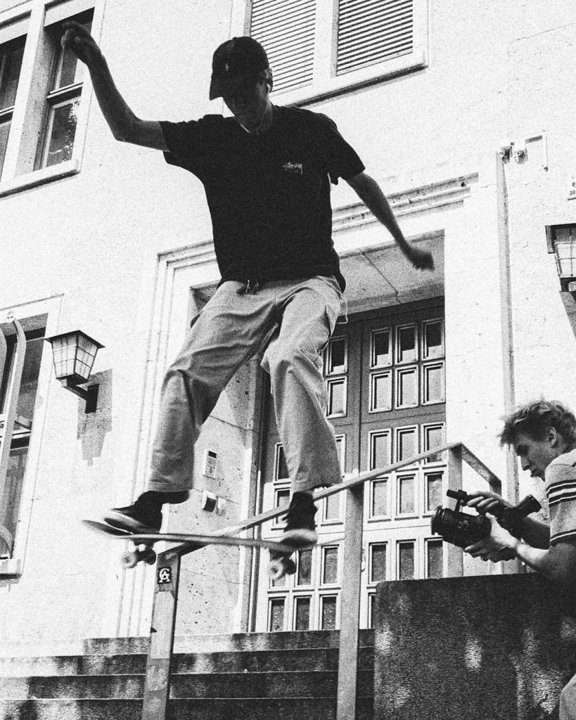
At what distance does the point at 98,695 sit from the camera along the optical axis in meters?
4.66

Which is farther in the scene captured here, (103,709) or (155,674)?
(103,709)

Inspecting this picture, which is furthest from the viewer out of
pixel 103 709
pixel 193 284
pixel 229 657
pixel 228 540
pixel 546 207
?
pixel 193 284

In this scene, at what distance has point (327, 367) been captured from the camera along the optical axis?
7.49 metres

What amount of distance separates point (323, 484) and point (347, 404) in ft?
13.3

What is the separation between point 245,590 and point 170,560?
3.61 meters

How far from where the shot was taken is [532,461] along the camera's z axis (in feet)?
13.0

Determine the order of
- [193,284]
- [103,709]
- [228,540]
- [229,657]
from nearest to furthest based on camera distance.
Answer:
[228,540] < [103,709] < [229,657] < [193,284]

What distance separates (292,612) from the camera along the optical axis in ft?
22.5

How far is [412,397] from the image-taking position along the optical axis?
7059mm

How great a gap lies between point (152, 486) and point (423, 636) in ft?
3.63

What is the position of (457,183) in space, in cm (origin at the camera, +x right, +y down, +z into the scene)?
(114, -119, 663)

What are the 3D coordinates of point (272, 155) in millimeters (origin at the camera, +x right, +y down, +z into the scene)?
(-55, -734, 3535)

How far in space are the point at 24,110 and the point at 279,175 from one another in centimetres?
639

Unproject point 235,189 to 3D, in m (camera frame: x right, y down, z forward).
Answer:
(-0.19, -0.61, 3.55)

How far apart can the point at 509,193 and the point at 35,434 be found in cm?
401

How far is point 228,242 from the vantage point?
3.61 meters

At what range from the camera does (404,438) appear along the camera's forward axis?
7004 mm

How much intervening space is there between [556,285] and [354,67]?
265 centimetres

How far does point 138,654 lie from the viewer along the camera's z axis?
5176 mm

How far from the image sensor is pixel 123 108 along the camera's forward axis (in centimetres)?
341

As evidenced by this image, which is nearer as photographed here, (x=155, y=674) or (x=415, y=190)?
(x=155, y=674)
